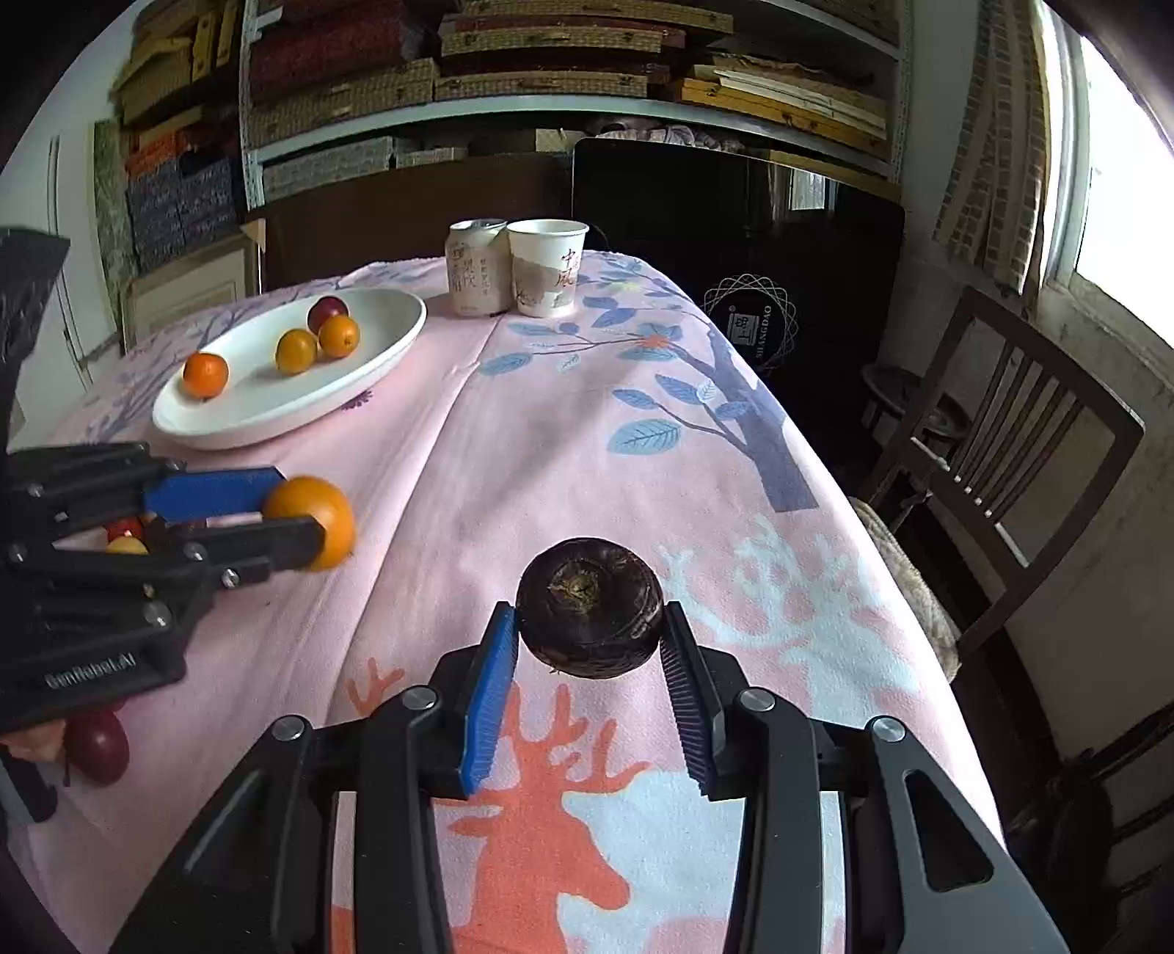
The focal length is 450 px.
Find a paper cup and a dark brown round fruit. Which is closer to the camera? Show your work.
Paper cup: pixel (548, 246), depth ~ 33.4 cm
Dark brown round fruit: pixel (588, 597), depth ~ 11.6 cm
Depths: 11.6 < 33.4
Answer: dark brown round fruit
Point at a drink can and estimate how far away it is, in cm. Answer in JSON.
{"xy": [478, 273], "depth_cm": 36.1}
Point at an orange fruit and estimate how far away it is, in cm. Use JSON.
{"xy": [315, 498], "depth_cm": 13.6}
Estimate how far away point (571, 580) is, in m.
0.12
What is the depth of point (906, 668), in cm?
14.1
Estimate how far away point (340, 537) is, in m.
0.14
